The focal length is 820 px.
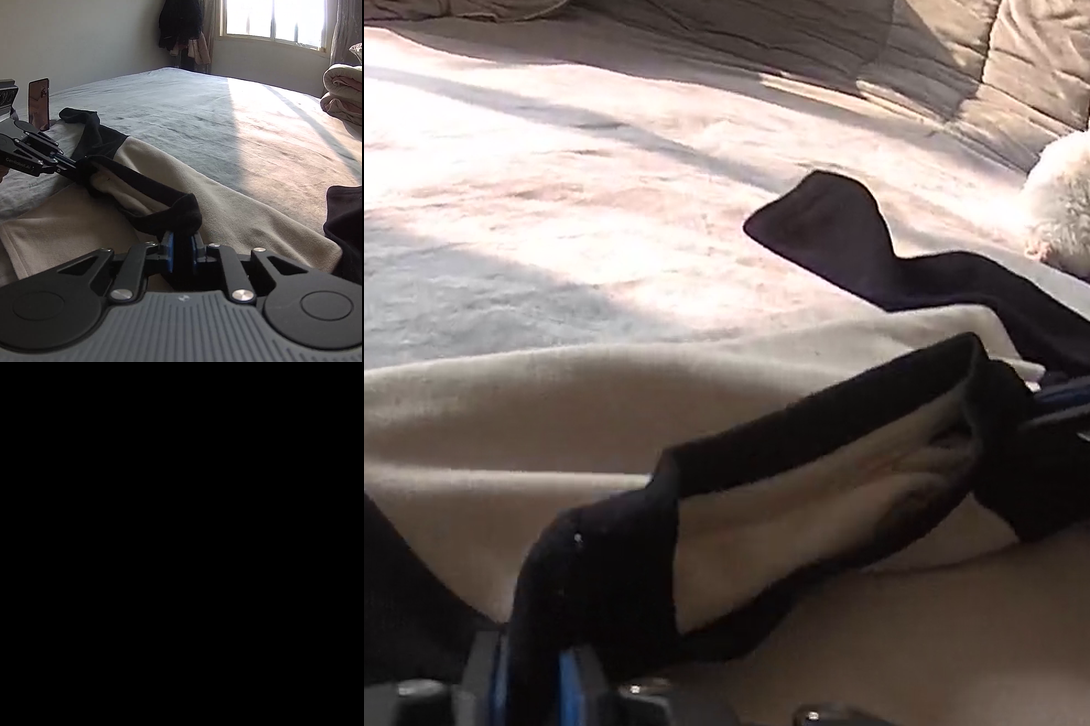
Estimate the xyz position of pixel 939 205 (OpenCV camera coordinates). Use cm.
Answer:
(18.6, -13.5, 68.4)

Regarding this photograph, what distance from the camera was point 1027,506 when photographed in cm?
26.3

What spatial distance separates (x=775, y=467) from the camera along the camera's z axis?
18.8 centimetres

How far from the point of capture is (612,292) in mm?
372

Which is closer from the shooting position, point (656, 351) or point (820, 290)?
point (656, 351)

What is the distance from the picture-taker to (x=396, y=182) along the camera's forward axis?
0.439 metres

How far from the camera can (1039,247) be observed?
629 millimetres

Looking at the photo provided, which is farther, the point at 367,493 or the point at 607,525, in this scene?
the point at 367,493

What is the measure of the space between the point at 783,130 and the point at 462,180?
1.252 ft

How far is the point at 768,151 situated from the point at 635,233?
0.887 feet

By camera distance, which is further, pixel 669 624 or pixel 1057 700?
pixel 1057 700

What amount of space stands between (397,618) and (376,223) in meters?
0.275

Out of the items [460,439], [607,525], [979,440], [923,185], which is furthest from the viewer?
[923,185]

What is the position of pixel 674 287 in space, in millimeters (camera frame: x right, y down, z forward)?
(-25, -36, 395)

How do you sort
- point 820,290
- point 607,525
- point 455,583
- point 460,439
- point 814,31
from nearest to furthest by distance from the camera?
1. point 607,525
2. point 455,583
3. point 460,439
4. point 820,290
5. point 814,31

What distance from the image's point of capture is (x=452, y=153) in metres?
0.504

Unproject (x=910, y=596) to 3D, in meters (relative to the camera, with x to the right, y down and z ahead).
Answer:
(0.057, 0.068, 0.238)

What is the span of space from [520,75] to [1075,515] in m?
0.657

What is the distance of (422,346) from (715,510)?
0.162 meters

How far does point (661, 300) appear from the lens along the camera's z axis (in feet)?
1.241

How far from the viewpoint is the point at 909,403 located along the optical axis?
227 mm

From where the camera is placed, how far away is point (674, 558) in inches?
6.65

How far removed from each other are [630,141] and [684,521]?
1.591 feet
